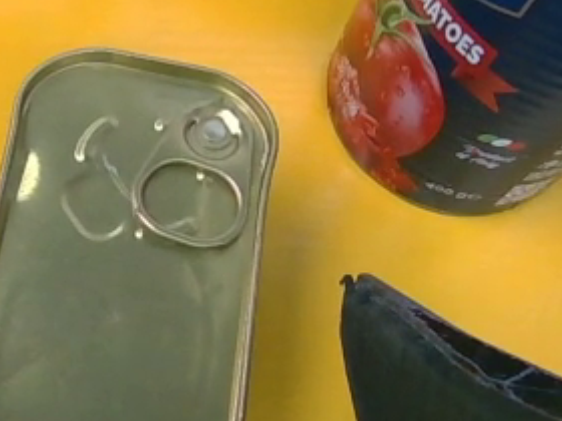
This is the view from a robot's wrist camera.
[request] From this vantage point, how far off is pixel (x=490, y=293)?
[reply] Looking through the camera, pixel (x=490, y=293) is about 219 millimeters away.
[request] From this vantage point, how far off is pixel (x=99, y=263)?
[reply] Looking through the camera, pixel (x=99, y=263) is about 147 millimeters away.
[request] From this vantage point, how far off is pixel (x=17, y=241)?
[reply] Looking through the camera, pixel (x=17, y=241) is about 145 millimeters away.
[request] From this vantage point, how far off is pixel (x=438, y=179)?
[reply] Looking through the camera, pixel (x=438, y=179) is about 209 millimeters away.
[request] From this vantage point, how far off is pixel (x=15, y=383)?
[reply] Looking through the camera, pixel (x=15, y=383) is about 134 millimeters away.
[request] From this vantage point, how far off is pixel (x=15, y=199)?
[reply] Looking through the camera, pixel (x=15, y=199) is about 148 millimeters away.
